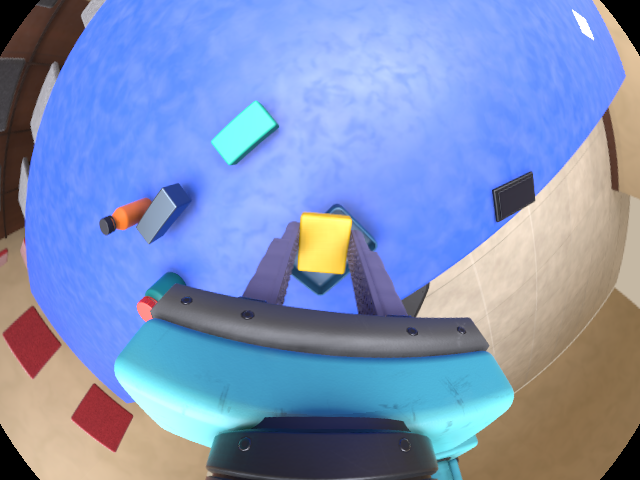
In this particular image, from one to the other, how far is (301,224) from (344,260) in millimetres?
51

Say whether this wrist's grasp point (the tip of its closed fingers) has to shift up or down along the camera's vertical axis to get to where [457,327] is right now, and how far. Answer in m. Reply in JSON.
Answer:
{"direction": "down", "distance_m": 0.038}

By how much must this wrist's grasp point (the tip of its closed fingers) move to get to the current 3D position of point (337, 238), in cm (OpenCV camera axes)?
(1.1, 0.1, -1.5)

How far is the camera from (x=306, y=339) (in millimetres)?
64

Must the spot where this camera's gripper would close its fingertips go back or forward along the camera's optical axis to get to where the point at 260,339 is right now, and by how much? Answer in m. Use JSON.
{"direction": "back", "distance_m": 0.148}

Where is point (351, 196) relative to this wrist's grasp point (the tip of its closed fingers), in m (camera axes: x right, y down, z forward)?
(0.043, -0.063, 0.118)

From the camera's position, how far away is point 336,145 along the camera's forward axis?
29.9cm

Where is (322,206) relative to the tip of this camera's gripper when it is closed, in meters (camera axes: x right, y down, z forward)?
(0.000, -0.048, 0.125)

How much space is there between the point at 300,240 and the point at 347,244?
0.137ft

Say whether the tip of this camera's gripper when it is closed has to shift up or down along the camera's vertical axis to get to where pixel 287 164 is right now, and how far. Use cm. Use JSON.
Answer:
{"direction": "up", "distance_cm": 10.8}

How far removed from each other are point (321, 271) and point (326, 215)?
5.3 cm

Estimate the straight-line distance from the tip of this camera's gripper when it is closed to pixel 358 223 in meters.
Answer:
0.124

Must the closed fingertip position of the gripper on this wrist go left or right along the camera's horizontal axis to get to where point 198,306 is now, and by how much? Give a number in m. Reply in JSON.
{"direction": "left", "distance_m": 0.046}

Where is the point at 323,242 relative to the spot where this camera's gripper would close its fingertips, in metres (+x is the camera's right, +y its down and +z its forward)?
(-0.001, 0.004, -0.013)

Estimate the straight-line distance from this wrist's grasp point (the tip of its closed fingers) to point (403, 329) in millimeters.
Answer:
143

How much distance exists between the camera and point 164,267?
38.1cm

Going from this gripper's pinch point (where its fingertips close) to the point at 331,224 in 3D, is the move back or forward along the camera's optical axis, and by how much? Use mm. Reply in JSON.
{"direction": "back", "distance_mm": 19}

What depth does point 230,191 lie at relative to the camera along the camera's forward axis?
0.325m

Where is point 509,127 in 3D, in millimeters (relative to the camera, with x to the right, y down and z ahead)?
(349, -207, 266)

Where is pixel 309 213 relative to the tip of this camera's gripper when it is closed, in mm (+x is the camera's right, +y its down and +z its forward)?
(-13, -21, -16)
